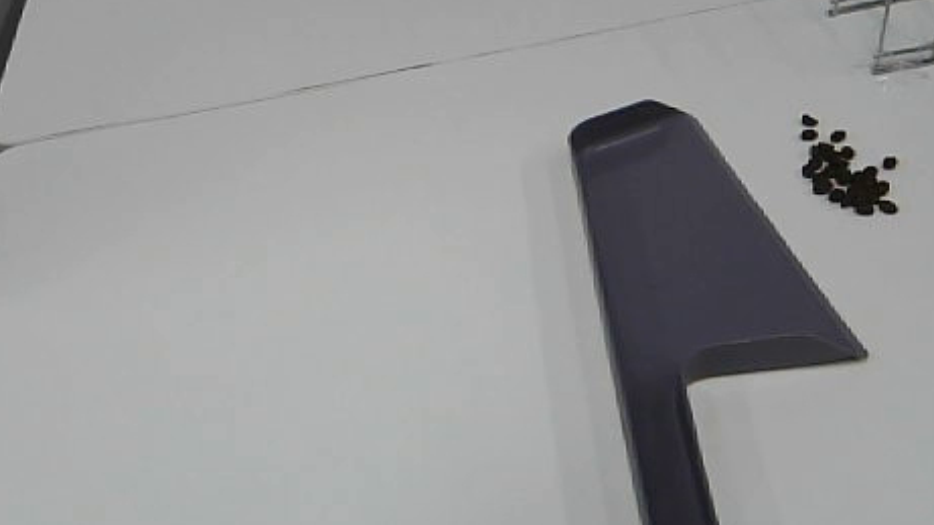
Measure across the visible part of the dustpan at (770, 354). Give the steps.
Physical size: about 11.2 cm
Opposite edges: (614, 384), (856, 338)
Size in pixels = sqrt((856 - 614)^2 + (384 - 338)^2) = 246 px
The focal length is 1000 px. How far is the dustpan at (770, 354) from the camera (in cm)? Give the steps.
Depth = focal length * physical size / size in pixels = 1000 * 11.2 / 246 = 45.5 cm
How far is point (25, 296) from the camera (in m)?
0.566
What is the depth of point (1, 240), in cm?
60.4
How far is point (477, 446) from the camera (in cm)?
45.3
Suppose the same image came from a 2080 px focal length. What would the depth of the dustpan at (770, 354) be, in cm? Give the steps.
Depth = focal length * physical size / size in pixels = 2080 * 11.2 / 246 = 94.7 cm
